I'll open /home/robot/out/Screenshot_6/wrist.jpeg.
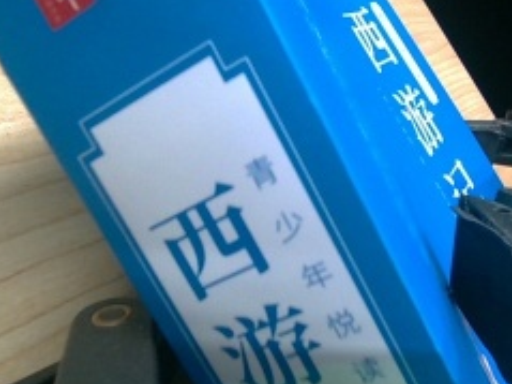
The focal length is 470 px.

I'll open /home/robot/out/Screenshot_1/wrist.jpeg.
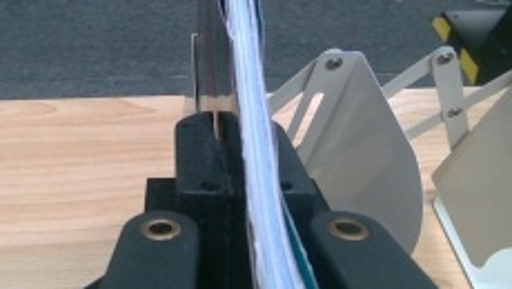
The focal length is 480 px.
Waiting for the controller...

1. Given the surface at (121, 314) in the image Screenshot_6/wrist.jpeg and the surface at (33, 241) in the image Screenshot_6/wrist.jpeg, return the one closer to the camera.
Looks like the surface at (121, 314) in the image Screenshot_6/wrist.jpeg.
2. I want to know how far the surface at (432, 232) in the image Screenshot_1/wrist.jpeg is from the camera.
The surface at (432, 232) in the image Screenshot_1/wrist.jpeg sits about 0.399 m away.
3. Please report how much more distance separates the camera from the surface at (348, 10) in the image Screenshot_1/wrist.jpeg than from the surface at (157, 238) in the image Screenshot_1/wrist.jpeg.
It's 1.537 m farther away.
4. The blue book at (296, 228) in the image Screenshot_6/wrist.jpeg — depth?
Approximately 0.060 m.
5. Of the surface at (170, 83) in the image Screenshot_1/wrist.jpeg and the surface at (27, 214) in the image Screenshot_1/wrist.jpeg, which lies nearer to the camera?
The surface at (27, 214) in the image Screenshot_1/wrist.jpeg, by the look of it.
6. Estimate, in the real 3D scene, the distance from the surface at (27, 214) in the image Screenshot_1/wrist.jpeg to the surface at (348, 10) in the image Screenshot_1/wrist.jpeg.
1.438 m
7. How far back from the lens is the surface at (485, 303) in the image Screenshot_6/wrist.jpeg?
It's about 0.077 m away.
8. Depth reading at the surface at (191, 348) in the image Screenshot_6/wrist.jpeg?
Roughly 0.069 m from the viewpoint.
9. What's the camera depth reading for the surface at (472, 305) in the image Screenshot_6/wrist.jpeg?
It's roughly 0.081 m from the lens.
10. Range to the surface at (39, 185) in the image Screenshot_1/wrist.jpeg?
Roughly 0.347 m.
